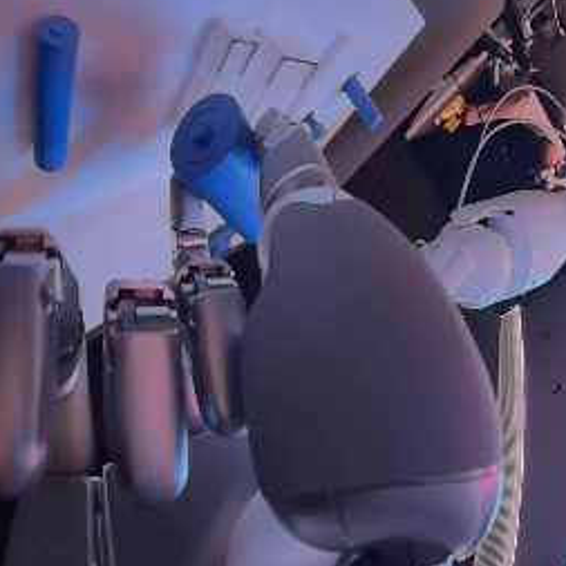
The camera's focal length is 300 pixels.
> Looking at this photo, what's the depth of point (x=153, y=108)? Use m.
About 0.132 m
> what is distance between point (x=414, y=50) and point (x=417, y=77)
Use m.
About 0.134 m
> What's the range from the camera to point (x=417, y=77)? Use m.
About 0.442 m
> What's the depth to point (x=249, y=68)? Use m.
About 0.137 m
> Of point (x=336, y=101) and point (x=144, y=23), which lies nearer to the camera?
Point (x=144, y=23)
